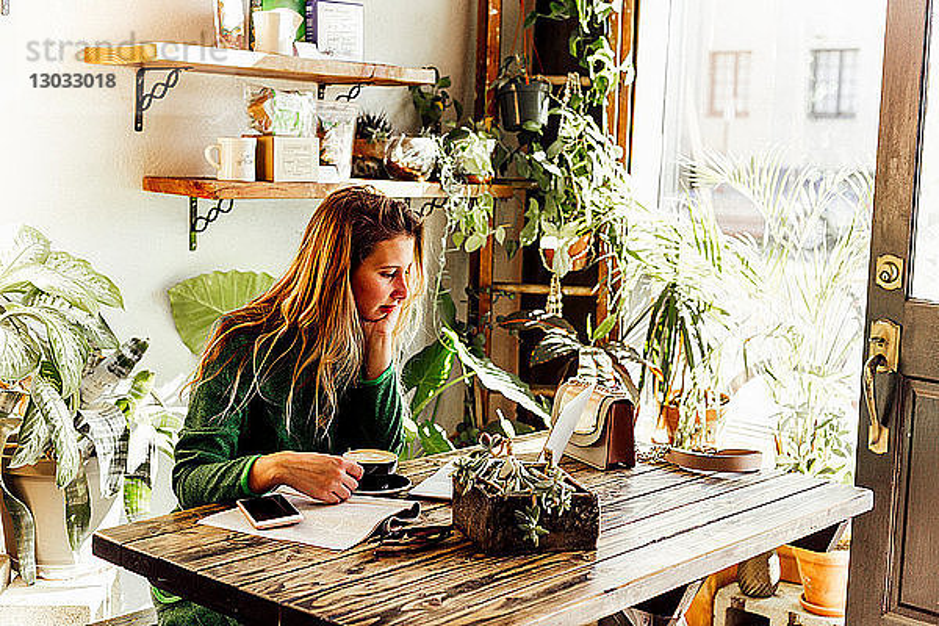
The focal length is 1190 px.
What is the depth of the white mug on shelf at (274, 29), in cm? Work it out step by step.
Edge pixels: (252, 21), (302, 21)
Actual span ≈ 13.3 cm
Apparent span = 302 − 252 = 50 px
Depth = focal length × actual span / apparent span = 1190 × 13.3 / 50 = 316.5 cm
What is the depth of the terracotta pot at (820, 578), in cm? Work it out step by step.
Edge pixels: (822, 552), (822, 616)
Actual span ≈ 17.5 cm
Apparent span = 616 − 552 = 64 px
Depth = focal length × actual span / apparent span = 1190 × 17.5 / 64 = 325.4 cm
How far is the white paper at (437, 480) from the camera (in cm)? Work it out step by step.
Edge pixels: (410, 495), (456, 461)
Actual span ≈ 11.2 cm
Apparent span = √((456 − 410)² + (495 − 461)²) = 57 px
Depth = focal length × actual span / apparent span = 1190 × 11.2 / 57 = 233.8 cm
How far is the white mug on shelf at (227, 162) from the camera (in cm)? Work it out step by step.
Edge pixels: (203, 157), (255, 157)
Actual span ≈ 13.5 cm
Apparent span = 255 − 203 = 52 px
Depth = focal length × actual span / apparent span = 1190 × 13.5 / 52 = 308.9 cm
